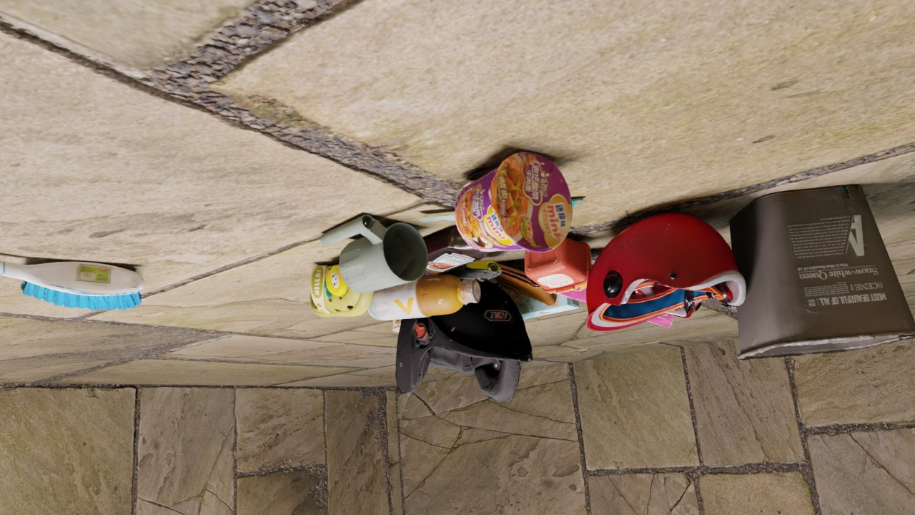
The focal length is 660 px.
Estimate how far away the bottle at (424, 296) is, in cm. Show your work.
Opposite edges: (370, 304), (480, 289)
Physical size across the view ≈ 18.0 cm
Size in pixels = √((480 - 370)² + (304 - 289)²) = 111 px
Depth = focal length · physical size / size in pixels = 660 · 18.0 / 111 = 107.0 cm
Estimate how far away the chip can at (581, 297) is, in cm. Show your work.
Opposite edges: (569, 289), (672, 322)
Physical size across the view ≈ 18.4 cm
Size in pixels = √((672 - 569)² + (322 - 289)²) = 108 px
Depth = focal length · physical size / size in pixels = 660 · 18.4 / 108 = 112.4 cm
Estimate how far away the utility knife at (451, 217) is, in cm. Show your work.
Opposite edges: (421, 218), (583, 201)
Physical size across the view ≈ 21.6 cm
Size in pixels = √((583 - 421)² + (218 - 201)²) = 163 px
Depth = focal length · physical size / size in pixels = 660 · 21.6 / 163 = 87.5 cm
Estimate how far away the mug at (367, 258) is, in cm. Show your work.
Opposite edges: (322, 243), (425, 244)
Physical size across the view ≈ 14.4 cm
Size in pixels = √((425 - 322)² + (244 - 243)²) = 103 px
Depth = focal length · physical size / size in pixels = 660 · 14.4 / 103 = 92.3 cm
